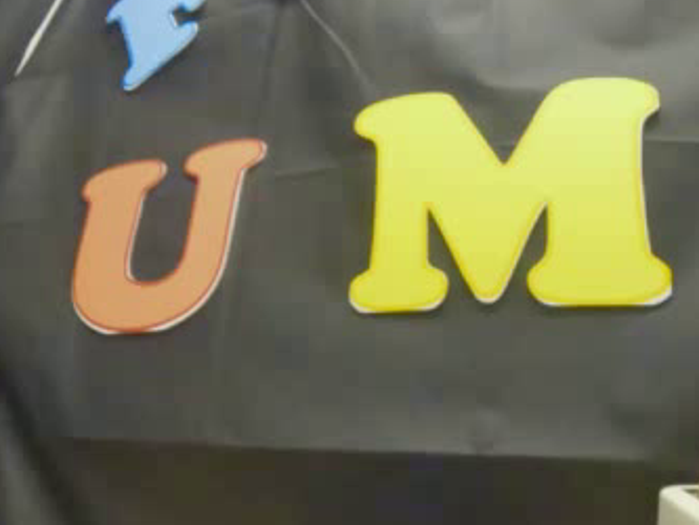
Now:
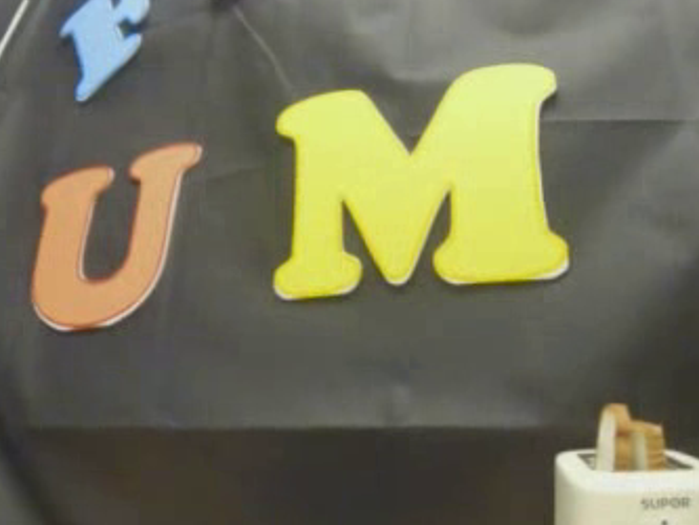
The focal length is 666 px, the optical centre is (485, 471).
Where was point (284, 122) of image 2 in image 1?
[363, 123]
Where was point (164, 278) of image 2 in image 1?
[224, 283]
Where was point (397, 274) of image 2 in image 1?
[488, 291]
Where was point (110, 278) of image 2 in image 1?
[162, 280]
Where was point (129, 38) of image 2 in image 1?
[184, 27]
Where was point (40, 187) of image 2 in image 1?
[83, 180]
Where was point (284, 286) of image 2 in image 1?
[361, 298]
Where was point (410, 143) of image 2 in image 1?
[503, 154]
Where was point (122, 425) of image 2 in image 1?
[174, 439]
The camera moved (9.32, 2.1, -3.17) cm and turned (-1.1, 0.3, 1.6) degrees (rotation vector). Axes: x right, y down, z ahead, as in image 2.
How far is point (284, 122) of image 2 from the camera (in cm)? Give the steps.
Match in image 1: (363, 123)
Lens distortion: too large to triangulate
Depth ≈ 74.0 cm
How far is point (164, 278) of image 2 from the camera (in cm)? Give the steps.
Match in image 1: (224, 283)
Lens distortion: too large to triangulate
Depth ≈ 79.1 cm
